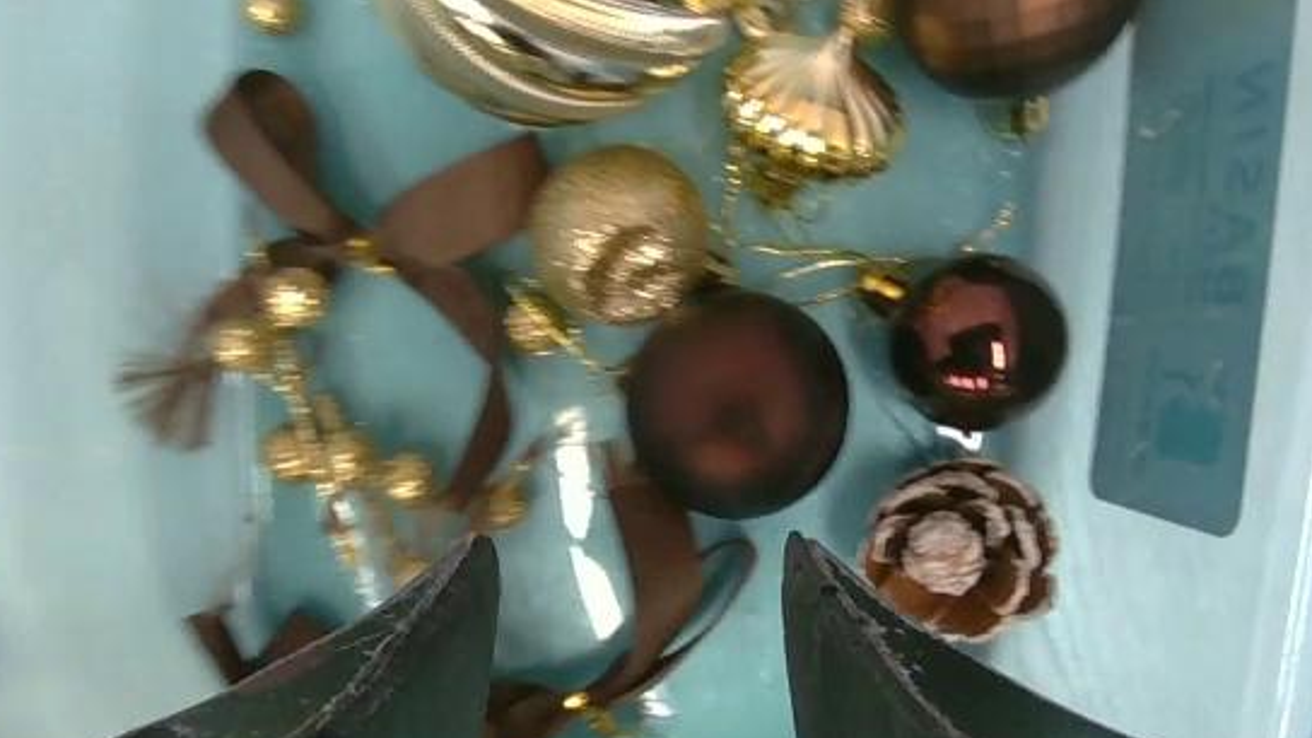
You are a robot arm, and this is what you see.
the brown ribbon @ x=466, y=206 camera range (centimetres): 21
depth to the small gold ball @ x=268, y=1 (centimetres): 22
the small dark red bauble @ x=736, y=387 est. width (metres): 0.04
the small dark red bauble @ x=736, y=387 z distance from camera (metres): 0.18
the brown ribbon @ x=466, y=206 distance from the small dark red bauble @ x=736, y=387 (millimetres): 76
